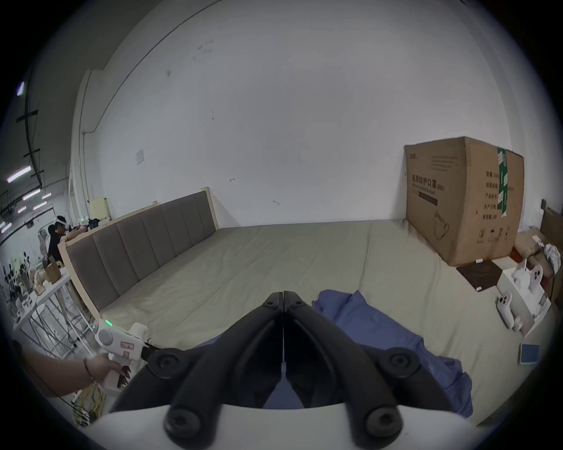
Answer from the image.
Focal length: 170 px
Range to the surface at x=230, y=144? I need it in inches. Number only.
45.3
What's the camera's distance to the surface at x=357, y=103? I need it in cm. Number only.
80.0
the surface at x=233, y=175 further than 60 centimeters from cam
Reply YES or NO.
YES.
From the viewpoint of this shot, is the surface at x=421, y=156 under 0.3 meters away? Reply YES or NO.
NO.
